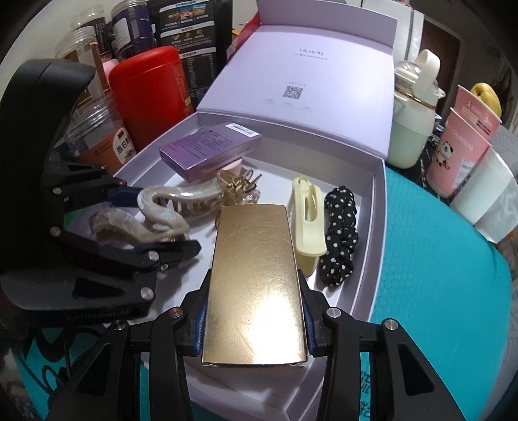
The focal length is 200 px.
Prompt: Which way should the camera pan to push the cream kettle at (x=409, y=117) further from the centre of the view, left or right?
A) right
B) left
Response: B) left

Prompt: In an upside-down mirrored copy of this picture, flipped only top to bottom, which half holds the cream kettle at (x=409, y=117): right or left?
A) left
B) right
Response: B) right

